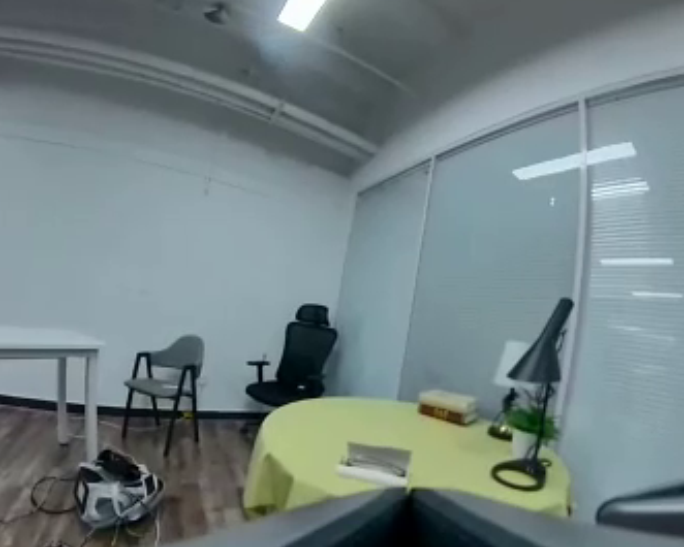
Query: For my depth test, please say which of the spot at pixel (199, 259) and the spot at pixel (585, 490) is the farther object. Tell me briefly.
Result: I think the spot at pixel (199, 259).
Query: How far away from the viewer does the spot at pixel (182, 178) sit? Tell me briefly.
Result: Its depth is about 2.75 m.
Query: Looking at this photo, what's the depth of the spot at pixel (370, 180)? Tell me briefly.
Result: Depth: 3.05 m.
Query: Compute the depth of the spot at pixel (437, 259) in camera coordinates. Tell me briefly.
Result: Somewhere near 1.97 m.
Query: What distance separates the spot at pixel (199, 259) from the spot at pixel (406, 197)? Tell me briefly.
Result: That's roughly 1.84 m.
